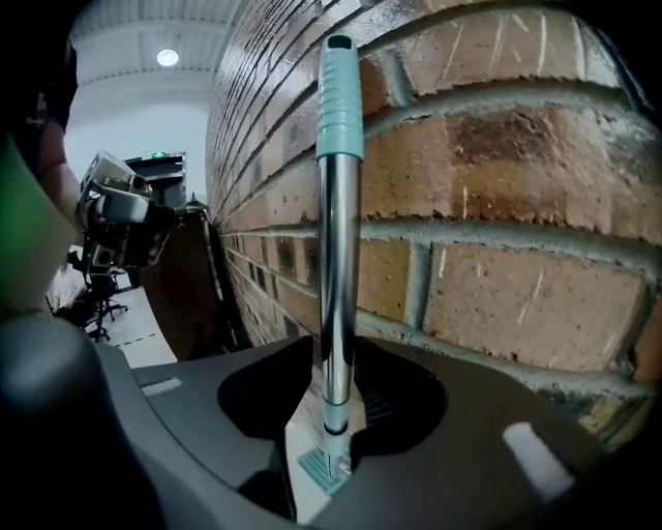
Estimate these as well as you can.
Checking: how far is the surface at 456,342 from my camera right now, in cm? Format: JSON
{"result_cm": 6.2}
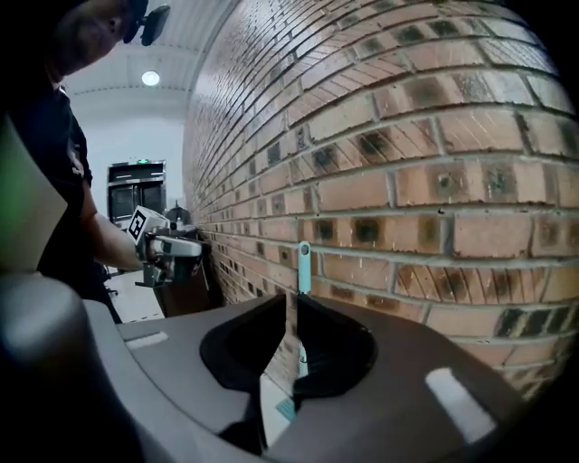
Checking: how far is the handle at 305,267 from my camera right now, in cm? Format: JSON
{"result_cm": 26.7}
